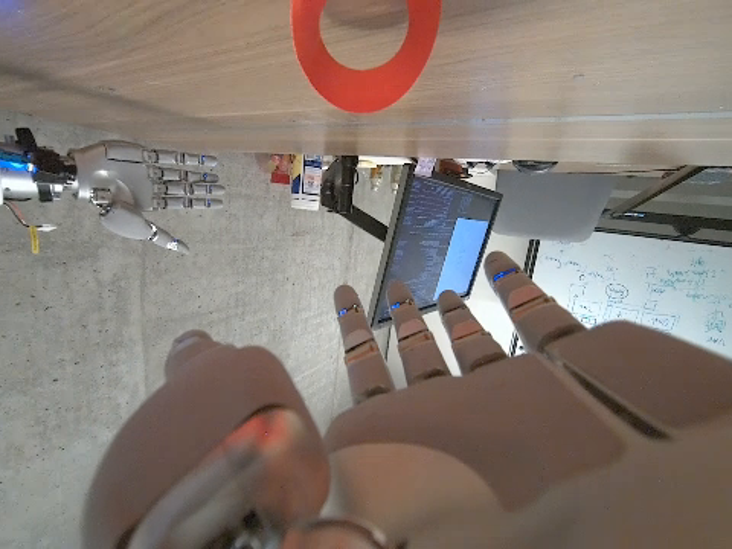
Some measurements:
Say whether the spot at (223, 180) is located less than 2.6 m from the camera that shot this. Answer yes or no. yes
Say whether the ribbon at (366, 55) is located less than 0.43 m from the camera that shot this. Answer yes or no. yes
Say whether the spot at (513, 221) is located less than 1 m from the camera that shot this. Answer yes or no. no
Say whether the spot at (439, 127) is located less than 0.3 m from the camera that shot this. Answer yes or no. no
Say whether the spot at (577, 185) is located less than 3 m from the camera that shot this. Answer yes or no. yes
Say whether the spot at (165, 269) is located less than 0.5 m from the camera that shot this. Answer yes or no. no
